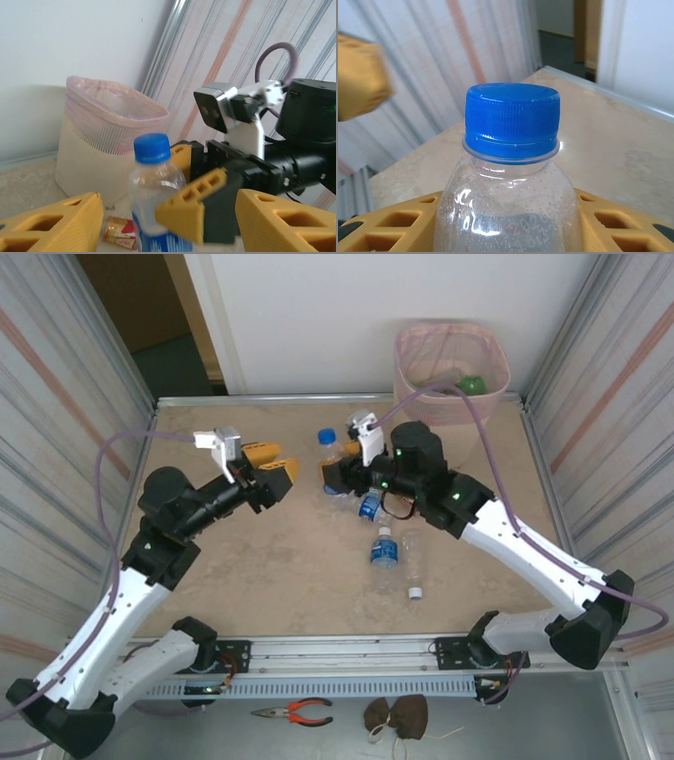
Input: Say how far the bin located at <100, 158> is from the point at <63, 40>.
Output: approximately 15.6 inches
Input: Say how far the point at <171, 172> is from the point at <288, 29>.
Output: approximately 28.1 inches
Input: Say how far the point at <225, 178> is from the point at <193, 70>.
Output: approximately 28.8 inches
